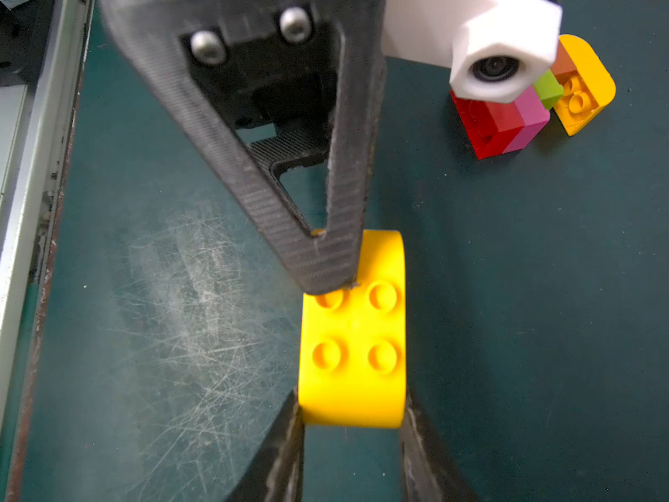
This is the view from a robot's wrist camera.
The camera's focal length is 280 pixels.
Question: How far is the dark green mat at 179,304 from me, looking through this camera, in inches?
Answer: 7.5 inches

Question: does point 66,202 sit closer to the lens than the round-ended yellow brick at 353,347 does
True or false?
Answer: false

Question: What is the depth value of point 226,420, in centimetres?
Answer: 17.2 centimetres

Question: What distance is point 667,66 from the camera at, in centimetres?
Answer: 24.7 centimetres

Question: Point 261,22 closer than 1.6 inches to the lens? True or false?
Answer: false

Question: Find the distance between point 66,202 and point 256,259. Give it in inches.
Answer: 5.9 inches

